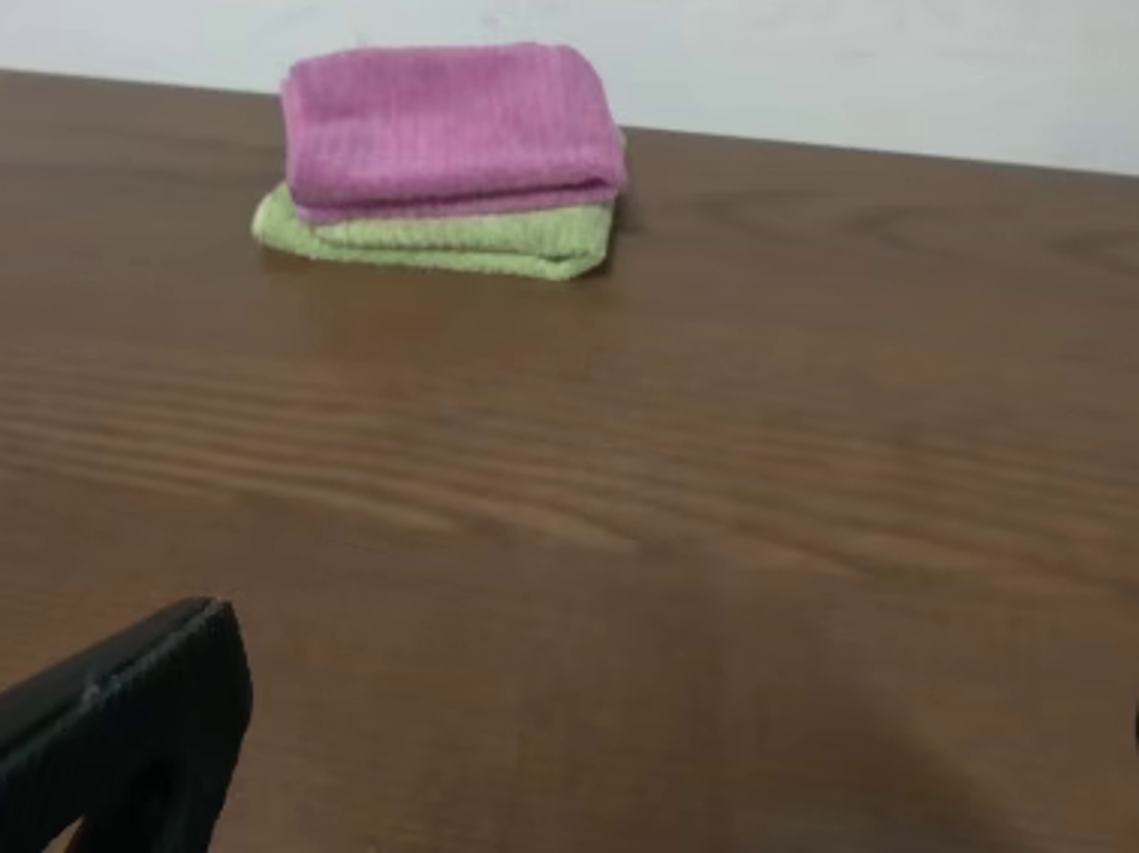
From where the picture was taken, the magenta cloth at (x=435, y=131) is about 467 millimeters away.
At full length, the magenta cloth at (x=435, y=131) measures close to 154 millimeters.
